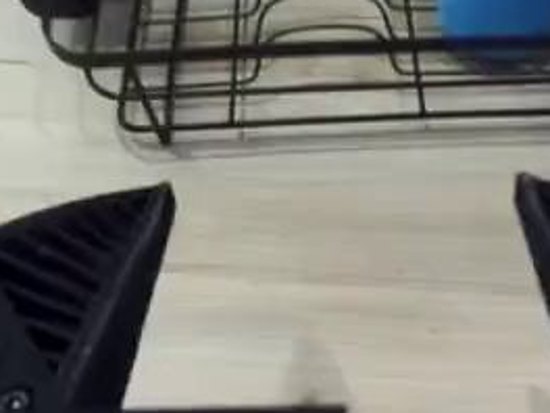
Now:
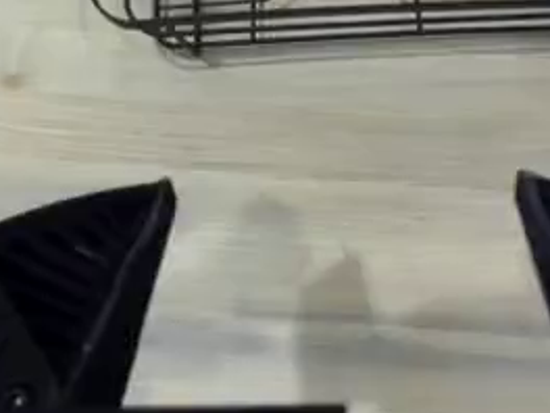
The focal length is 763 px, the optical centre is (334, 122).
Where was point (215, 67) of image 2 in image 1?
[185, 159]
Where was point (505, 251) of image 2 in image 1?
[547, 372]
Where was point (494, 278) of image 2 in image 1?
[537, 409]
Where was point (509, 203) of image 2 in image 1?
[546, 312]
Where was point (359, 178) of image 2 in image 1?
[354, 282]
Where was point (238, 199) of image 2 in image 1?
[200, 307]
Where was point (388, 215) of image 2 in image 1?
[392, 327]
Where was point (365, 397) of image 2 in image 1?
out of view
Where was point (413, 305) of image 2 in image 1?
out of view
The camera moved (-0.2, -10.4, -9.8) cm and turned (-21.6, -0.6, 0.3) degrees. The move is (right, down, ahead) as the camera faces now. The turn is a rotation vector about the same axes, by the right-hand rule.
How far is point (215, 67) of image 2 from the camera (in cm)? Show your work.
Match in image 1: (185, 159)
Lens distortion: small
With the camera's turn undone = (185, 159) rotated by (21.6, 0.6, -0.3) degrees = (185, -137)
Parallax in y = -137 - 67 = -204 px
Pixels from centre = -137 - 122 = -259 px
Depth = (focal length * move down - pixels from centre * move ahead) / parallax = (763 * (-10.4) - (-259) * (-9.8)) / (-204) = (-7935.2 - 2538.2) / (-204) = -10473.4 / (-204) = 51.3 cm
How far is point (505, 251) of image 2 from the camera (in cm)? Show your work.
Match in image 1: (547, 372)
Lens distortion: small
With the camera's turn undone = (547, 372) rotated by (21.6, 0.6, -0.3) degrees = (546, 75)
Parallax in y = 75 - 251 = -176 px
Pixels from centre = 75 - 122 = -47 px
Depth = (focal length * move down - pixels from centre * move ahead) / parallax = (763 * (-10.4) - (-47) * (-9.8)) / (-176) = (-7935.2 - 460.6) / (-176) = -8395.8 / (-176) = 47.7 cm
